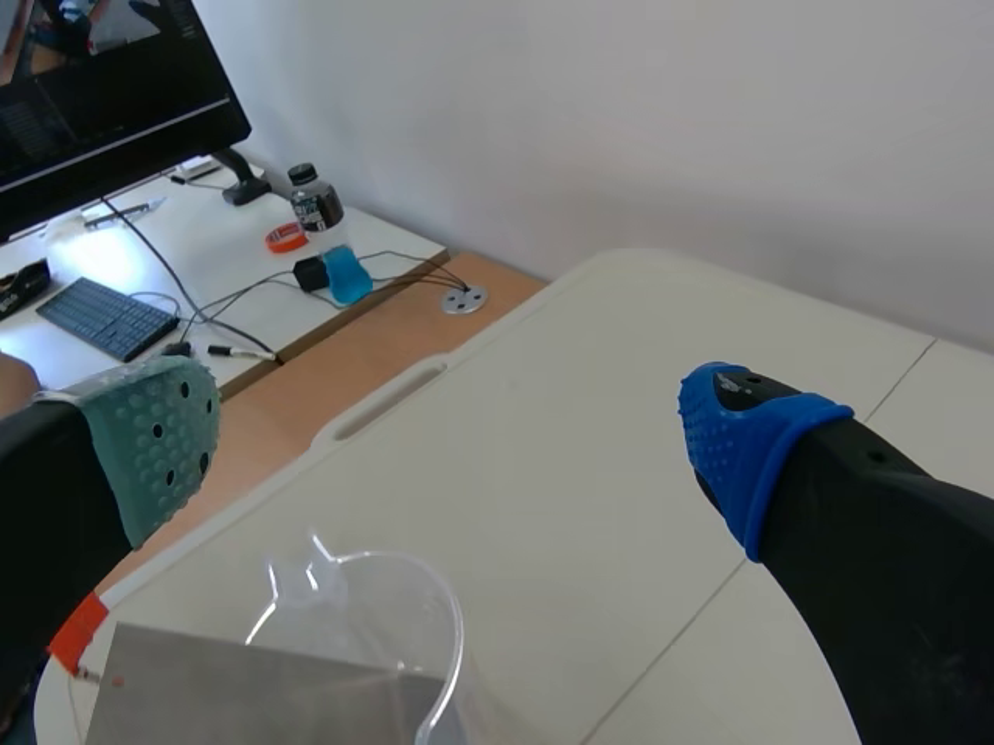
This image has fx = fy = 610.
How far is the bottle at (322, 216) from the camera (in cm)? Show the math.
True span: about 13.2 cm
Edges: (297, 166), (337, 246)
Apparent span = sqrt((337 - 297)^2 + (246 - 166)^2) = 89 px
Distance = focal length * true span / apparent span = 610 * 13.2 / 89 = 90.5 cm
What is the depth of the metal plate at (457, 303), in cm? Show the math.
True span: about 7.1 cm
Edges: (441, 304), (486, 297)
Apparent span = sqrt((486 - 441)^2 + (304 - 297)^2) = 46 px
Distance = focal length * true span / apparent span = 610 * 7.1 / 46 = 94.2 cm
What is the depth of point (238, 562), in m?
0.38
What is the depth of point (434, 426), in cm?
44.3
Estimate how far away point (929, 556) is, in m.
0.07
